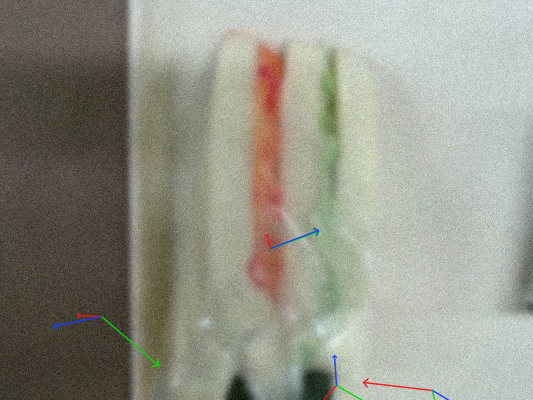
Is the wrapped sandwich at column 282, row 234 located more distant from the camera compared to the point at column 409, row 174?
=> No
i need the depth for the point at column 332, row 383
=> The camera depth at the point at column 332, row 383 is 149 mm.
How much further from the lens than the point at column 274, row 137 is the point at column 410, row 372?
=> The extra depth of the point at column 410, row 372 over the point at column 274, row 137 is 64 mm.
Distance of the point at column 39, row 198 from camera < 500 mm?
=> Yes
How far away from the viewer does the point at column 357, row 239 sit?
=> The camera sees the point at column 357, row 239 at a depth of 167 mm.
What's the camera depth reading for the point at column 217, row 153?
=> The point at column 217, row 153 sits 175 mm from the camera.
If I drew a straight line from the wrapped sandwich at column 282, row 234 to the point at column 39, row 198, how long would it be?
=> The distance from the wrapped sandwich at column 282, row 234 to the point at column 39, row 198 is 111 mm.
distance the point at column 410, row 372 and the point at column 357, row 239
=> A straight line from the point at column 410, row 372 to the point at column 357, row 239 would be 100 mm long.
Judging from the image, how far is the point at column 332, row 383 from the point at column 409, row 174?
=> Measured point to point, the point at column 332, row 383 and the point at column 409, row 174 are 95 mm apart.
